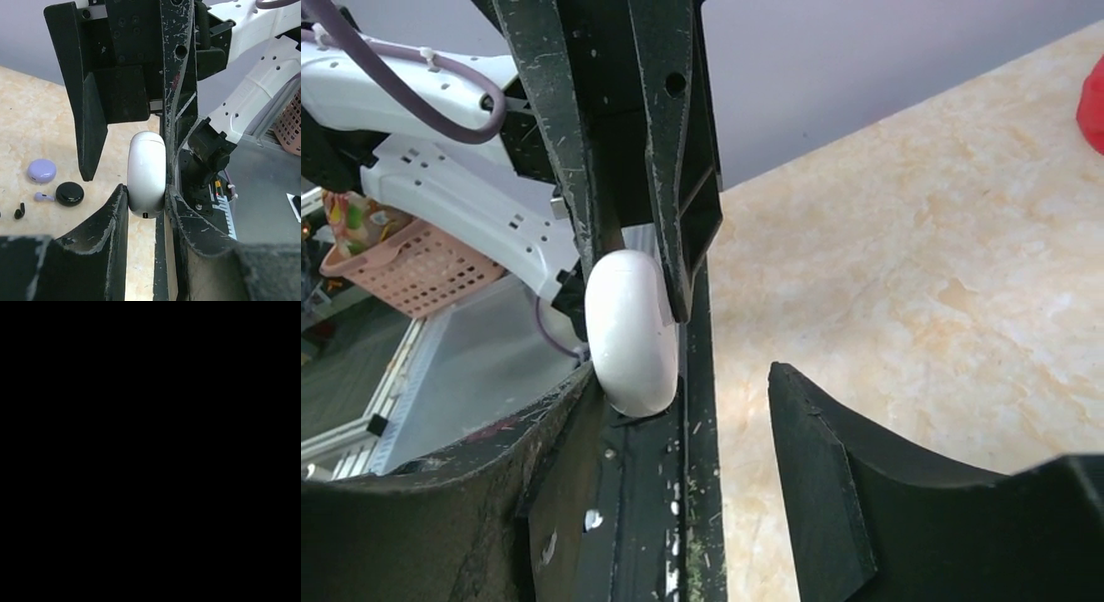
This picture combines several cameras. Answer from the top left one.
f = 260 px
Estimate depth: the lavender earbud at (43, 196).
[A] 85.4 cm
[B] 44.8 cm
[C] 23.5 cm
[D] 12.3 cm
B
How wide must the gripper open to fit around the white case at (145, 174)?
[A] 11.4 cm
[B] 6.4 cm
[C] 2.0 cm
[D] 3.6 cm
C
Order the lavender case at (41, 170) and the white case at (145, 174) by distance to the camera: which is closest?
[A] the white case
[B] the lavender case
A
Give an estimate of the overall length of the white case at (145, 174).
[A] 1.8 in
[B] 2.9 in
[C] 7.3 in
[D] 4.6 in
A
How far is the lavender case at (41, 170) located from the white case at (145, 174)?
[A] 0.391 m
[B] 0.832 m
A
